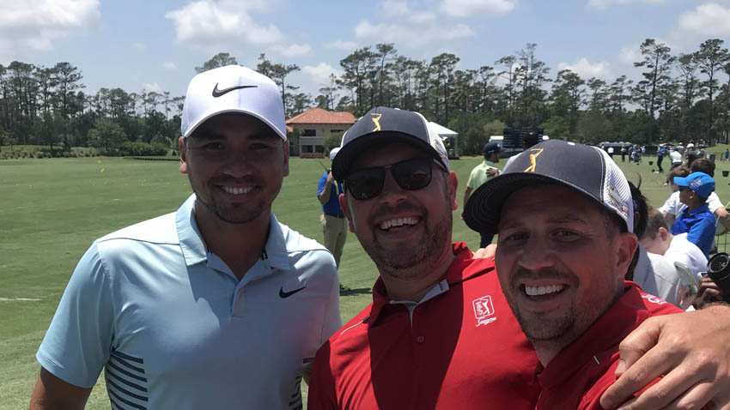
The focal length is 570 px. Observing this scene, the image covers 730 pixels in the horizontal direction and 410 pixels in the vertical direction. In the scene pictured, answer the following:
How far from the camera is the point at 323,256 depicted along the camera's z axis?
2859mm

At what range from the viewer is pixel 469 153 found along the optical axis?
262 ft

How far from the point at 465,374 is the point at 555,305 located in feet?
1.66

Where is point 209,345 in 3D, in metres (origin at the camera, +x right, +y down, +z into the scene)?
(-0.64, 0.57, 2.34)

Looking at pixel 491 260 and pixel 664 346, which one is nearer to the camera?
pixel 664 346

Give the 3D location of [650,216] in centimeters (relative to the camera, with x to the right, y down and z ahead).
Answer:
(249, 10, 498)

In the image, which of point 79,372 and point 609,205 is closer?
point 609,205

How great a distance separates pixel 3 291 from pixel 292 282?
984 cm

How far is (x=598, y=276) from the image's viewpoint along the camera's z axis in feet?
6.01

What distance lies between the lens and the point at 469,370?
2164 mm

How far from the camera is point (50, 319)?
8.34 meters

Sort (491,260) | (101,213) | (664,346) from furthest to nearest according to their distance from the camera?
(101,213)
(491,260)
(664,346)

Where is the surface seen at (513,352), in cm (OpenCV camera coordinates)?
(55, 55, 214)

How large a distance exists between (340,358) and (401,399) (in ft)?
1.17

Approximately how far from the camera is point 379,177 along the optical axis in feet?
8.75

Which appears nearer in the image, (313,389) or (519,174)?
(519,174)

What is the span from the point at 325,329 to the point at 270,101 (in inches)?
44.1

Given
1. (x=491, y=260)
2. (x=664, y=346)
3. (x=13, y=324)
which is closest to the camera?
(x=664, y=346)

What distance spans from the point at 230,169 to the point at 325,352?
930 mm

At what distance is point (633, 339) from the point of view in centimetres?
149

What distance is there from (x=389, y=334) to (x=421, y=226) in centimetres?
52

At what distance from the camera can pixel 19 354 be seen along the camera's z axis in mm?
6656

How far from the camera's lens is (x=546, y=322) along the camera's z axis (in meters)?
1.86
